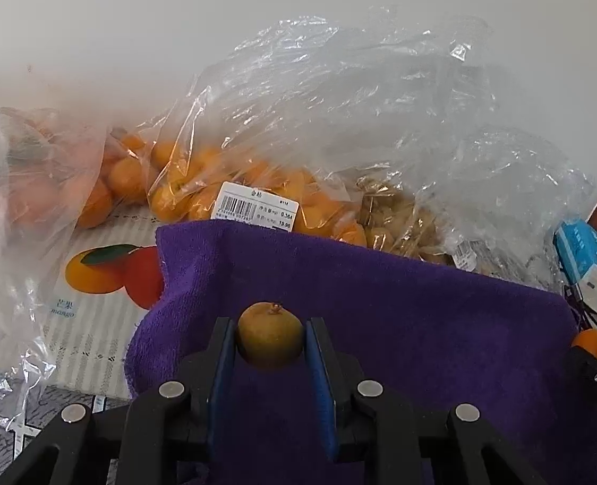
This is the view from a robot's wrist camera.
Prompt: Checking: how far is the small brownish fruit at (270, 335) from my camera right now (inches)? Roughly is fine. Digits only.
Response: 4

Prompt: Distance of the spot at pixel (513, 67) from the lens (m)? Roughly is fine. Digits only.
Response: 0.26

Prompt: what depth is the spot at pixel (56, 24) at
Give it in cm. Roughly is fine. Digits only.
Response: 18

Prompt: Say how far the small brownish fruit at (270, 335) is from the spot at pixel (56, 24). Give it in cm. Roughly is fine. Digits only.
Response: 32

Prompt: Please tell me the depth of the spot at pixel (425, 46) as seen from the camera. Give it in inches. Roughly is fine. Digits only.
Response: 6

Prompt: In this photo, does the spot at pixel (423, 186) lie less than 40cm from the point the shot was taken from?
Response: Yes.

